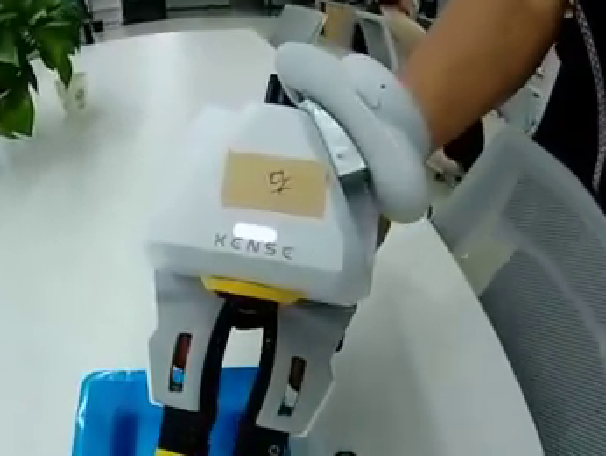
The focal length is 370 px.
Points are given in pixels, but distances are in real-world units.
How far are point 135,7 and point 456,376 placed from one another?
6444mm

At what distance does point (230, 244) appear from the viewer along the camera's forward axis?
0.088m

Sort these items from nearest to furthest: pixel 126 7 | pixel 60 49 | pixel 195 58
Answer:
pixel 60 49
pixel 195 58
pixel 126 7

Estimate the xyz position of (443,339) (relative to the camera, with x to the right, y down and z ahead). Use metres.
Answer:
(0.133, 0.093, 0.311)

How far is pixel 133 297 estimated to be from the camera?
295 millimetres

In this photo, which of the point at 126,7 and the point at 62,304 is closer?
the point at 62,304

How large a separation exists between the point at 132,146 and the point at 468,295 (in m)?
0.496

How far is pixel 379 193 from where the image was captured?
10.4cm

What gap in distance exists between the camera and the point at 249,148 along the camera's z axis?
0.096 metres

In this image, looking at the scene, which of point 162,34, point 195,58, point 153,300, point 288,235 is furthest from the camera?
point 162,34

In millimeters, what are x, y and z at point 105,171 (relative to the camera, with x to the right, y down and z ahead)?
(-264, -88, 455)

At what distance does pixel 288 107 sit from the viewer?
105 mm

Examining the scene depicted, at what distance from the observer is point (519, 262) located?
1.226ft

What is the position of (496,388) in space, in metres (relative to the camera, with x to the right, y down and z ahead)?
(0.183, 0.128, 0.278)

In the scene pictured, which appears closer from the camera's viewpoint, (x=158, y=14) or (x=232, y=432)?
(x=232, y=432)

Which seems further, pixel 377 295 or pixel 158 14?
pixel 158 14

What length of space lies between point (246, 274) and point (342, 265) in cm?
2.4

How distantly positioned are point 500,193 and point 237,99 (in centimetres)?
51.7

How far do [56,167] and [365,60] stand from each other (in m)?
0.525

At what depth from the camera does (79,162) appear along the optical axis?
0.472 m

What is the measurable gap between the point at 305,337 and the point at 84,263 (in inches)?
10.80

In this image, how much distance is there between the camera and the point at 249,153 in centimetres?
9.5

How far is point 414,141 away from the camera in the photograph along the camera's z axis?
98mm
